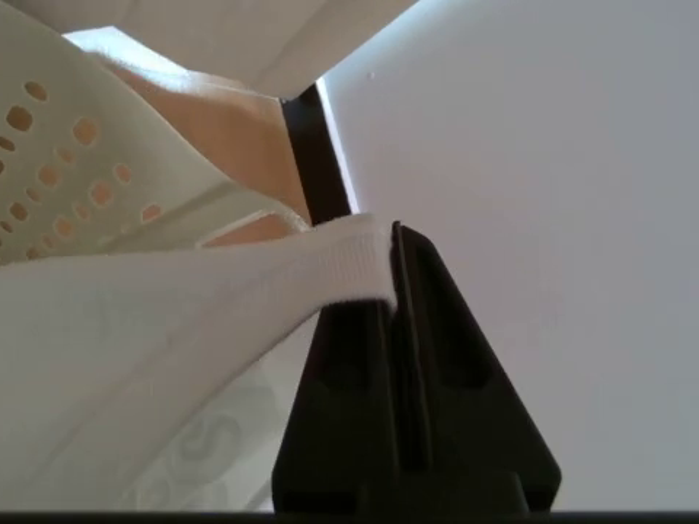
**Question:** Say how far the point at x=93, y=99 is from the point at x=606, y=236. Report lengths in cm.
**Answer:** ~51.3 centimeters

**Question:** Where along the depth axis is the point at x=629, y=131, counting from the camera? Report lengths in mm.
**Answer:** ~511 millimeters

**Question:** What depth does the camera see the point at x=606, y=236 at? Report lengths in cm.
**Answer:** ~53.1 centimeters

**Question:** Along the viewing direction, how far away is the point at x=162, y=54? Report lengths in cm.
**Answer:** ~67.3 centimeters

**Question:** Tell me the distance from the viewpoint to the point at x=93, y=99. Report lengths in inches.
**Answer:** ~11.8 inches

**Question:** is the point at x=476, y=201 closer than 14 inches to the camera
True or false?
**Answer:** False

